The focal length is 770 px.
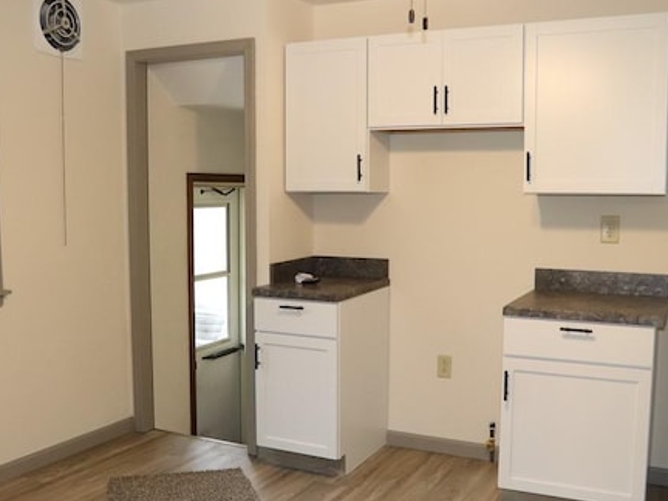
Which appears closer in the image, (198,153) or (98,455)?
(98,455)

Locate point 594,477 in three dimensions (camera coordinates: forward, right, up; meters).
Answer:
(3.08, 1.05, -0.91)

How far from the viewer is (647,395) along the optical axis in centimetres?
297

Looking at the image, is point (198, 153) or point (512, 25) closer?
point (512, 25)

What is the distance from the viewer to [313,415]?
364 cm

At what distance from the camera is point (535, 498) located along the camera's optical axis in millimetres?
3224

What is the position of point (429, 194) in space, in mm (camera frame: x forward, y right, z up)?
(3963, 489, 289)

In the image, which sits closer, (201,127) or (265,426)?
(265,426)

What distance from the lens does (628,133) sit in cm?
323

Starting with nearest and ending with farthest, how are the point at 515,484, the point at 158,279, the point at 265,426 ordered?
1. the point at 515,484
2. the point at 265,426
3. the point at 158,279

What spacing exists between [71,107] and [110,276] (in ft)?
2.97

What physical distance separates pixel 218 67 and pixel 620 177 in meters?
2.13

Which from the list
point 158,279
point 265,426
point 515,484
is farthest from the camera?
point 158,279

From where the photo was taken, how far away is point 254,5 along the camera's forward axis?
149 inches

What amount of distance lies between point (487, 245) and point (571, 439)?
43.4 inches

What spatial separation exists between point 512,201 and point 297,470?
1.68m

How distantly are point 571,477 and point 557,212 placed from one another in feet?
4.10

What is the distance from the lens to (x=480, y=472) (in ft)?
12.3

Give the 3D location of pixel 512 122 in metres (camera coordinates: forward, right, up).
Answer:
(3.43, 0.79, 0.57)

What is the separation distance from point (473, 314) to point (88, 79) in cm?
229

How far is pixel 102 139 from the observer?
403cm

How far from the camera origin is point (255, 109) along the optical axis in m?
3.84

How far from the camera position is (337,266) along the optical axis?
4.21m
